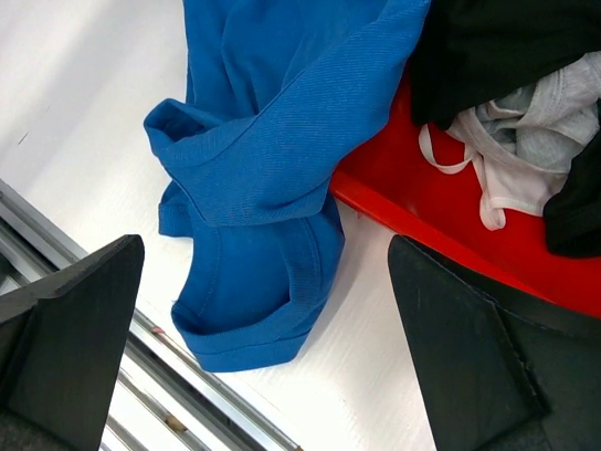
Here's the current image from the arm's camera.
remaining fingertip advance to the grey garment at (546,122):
10.3 cm.
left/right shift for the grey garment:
15.8 cm to the right.
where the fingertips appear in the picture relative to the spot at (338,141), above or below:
Below.
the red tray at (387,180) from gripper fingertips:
19.1 cm.
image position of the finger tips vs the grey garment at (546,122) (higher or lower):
Lower.
